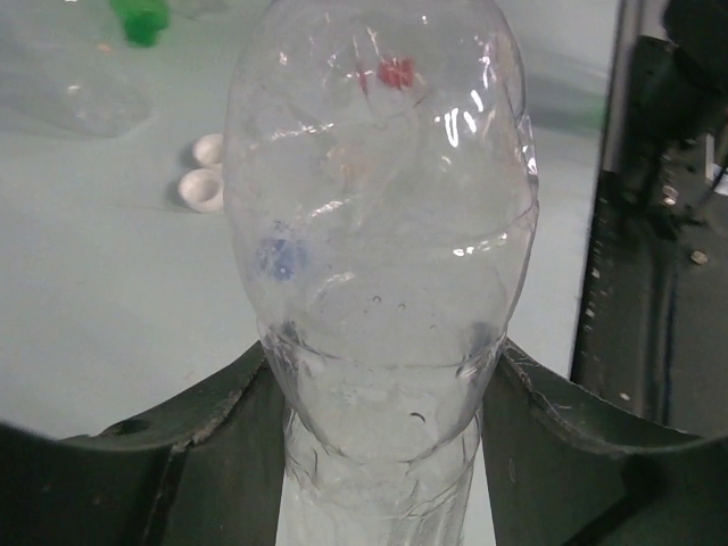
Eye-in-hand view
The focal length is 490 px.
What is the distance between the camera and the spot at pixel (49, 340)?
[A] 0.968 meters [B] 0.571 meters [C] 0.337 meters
C
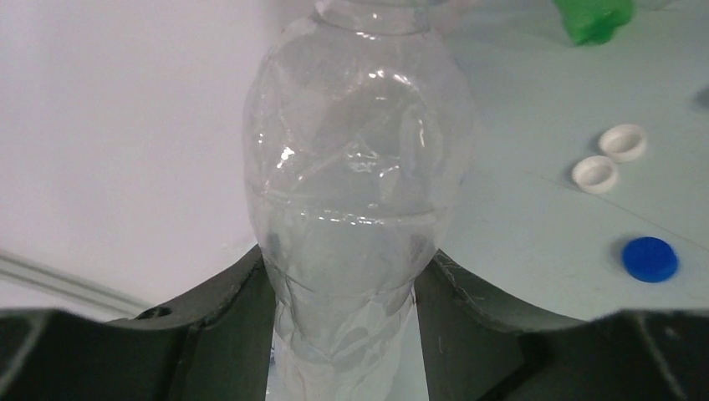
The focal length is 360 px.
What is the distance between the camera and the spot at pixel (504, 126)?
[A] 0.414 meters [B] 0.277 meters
A
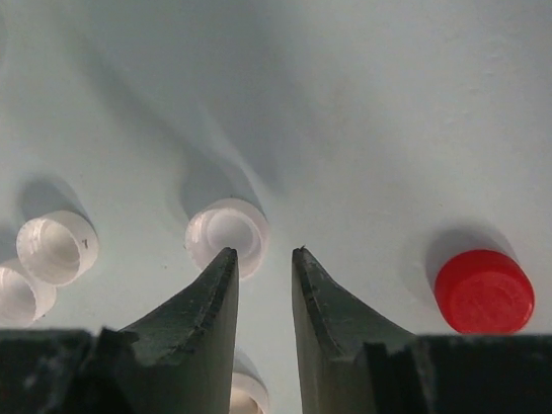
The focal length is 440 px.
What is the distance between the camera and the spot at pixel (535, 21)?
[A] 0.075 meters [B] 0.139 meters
B
